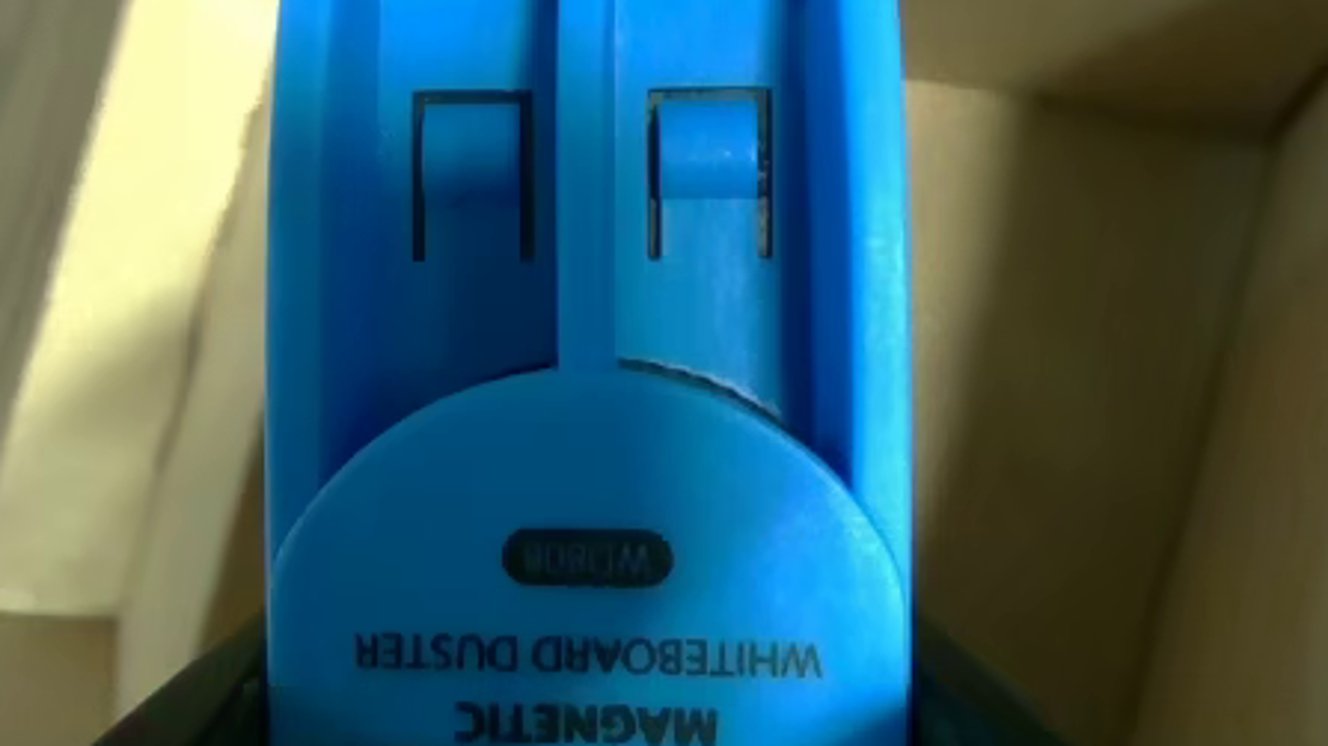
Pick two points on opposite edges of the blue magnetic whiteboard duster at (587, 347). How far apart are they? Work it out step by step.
True size ≈ 5.0 cm
Opposite edges: (268, 347), (907, 347)
Apparent size = 907 − 268 = 639 px
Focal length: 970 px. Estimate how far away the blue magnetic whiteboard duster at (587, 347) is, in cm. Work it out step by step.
Distance from the camera = focal length × true size ÷ apparent size = 970 × 5.0 ÷ 639 = 7.6 cm
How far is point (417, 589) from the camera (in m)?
0.071
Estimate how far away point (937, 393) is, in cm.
19.5
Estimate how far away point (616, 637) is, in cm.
7.0
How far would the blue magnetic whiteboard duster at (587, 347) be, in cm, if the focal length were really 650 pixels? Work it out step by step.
Distance from the camera = focal length × true size ÷ apparent size = 650 × 5.0 ÷ 639 = 5.1 cm
